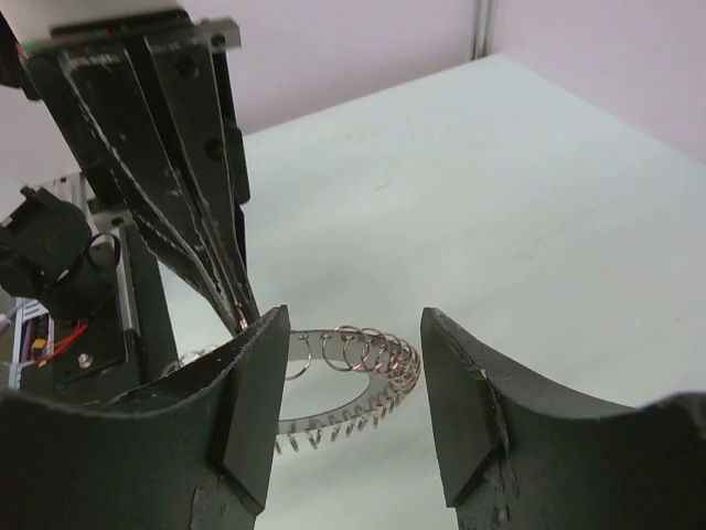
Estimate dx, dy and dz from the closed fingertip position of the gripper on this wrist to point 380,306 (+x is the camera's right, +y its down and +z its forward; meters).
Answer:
(0.025, 0.025, 0.324)

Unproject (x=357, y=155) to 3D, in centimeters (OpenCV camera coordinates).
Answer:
(0.0, -17.3, 65.9)

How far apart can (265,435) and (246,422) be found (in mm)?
20

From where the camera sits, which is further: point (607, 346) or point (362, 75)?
point (362, 75)

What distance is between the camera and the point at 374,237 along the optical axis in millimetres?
542

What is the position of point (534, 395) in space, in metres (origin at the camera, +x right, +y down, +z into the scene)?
(0.030, 0.022, 0.074)

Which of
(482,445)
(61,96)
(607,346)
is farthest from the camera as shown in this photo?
(607,346)

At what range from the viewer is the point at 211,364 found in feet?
0.308

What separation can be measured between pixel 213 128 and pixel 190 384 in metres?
0.127

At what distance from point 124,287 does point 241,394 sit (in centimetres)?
50.2

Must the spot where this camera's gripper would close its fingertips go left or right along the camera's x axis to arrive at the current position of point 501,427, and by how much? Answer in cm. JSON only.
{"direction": "right", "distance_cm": 2.3}

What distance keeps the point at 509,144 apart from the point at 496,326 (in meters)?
0.328

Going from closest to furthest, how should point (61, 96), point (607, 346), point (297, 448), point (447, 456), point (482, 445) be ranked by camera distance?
point (482, 445) → point (447, 456) → point (61, 96) → point (297, 448) → point (607, 346)

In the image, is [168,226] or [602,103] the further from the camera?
[602,103]

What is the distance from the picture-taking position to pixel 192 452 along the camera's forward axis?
6.3 cm

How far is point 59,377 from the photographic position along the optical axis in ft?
1.449

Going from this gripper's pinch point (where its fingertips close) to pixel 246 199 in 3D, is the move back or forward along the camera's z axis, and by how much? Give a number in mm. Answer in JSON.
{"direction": "forward", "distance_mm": 97}

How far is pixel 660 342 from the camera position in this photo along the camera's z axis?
0.412m

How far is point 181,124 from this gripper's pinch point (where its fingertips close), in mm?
103

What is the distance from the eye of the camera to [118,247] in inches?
20.36

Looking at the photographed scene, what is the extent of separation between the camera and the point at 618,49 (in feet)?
2.007

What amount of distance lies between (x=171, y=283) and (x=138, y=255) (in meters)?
0.081

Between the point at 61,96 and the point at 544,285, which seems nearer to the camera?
the point at 61,96

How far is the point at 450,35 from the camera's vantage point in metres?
0.823

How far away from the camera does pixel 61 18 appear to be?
0.500 feet

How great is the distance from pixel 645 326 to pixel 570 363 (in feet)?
0.302

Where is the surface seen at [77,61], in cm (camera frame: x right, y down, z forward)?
(-9.6, -7.1, 14.6)
